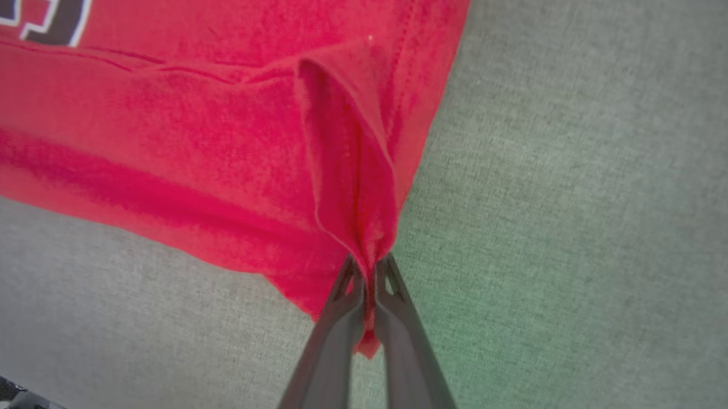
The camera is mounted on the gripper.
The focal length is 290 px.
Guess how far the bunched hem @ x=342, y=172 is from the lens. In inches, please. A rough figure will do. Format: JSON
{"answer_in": 4}

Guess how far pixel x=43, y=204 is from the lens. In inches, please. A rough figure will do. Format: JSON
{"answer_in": 5}

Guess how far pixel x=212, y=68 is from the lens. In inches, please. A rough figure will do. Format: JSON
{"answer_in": 4}

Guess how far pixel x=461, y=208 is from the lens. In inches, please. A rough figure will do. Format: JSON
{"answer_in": 4}

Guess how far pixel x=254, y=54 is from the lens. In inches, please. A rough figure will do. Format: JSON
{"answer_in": 4}

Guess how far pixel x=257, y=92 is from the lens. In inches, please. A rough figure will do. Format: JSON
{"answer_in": 4}

